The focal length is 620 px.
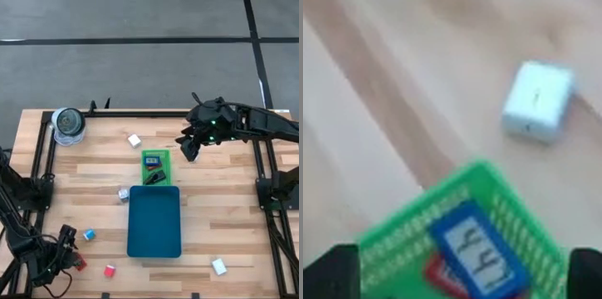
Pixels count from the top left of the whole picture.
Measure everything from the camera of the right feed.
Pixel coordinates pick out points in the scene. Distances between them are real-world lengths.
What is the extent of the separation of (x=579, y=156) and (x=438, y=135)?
0.331 ft

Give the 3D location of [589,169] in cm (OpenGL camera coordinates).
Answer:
(9.2, -1.4, -43.0)

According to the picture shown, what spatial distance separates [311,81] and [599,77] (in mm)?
220

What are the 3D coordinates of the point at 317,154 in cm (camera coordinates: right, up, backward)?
(-10.1, -0.4, -46.1)

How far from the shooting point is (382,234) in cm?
37.0

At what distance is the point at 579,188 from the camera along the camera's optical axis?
42.4cm

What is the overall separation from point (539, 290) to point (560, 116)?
0.384ft

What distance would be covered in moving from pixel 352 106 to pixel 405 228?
5.45 inches

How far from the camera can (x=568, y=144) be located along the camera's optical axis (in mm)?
441

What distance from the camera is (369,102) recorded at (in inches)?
18.81

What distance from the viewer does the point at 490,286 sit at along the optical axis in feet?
1.206

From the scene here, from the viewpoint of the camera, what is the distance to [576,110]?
45.2 cm

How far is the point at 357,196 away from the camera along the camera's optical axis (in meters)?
0.441

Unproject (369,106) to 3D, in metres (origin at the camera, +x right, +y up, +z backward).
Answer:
(-0.064, 0.033, -0.476)

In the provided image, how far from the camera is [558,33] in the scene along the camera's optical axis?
485mm

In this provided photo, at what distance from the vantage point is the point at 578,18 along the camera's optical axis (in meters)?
0.489
